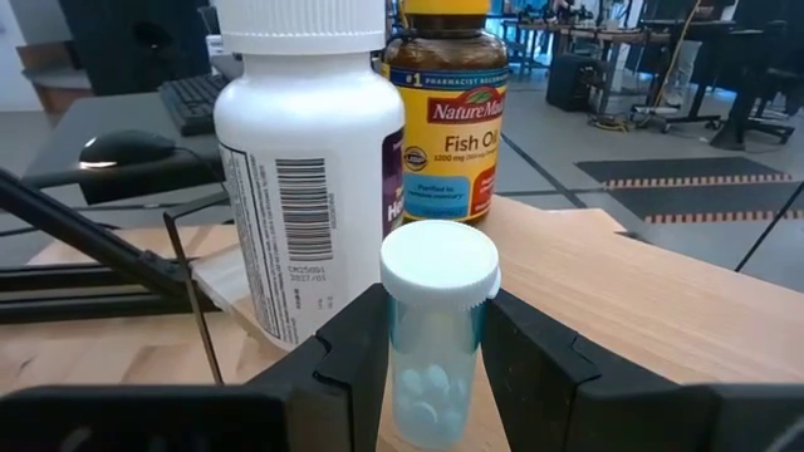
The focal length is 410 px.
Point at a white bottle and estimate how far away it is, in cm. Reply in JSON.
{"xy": [310, 112], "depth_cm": 11.8}
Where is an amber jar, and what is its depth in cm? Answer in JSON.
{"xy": [445, 57], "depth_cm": 20.7}
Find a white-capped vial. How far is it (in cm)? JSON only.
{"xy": [440, 269], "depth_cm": 8.9}
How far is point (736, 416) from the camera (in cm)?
3.5
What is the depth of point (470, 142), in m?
0.23
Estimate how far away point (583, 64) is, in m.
4.28
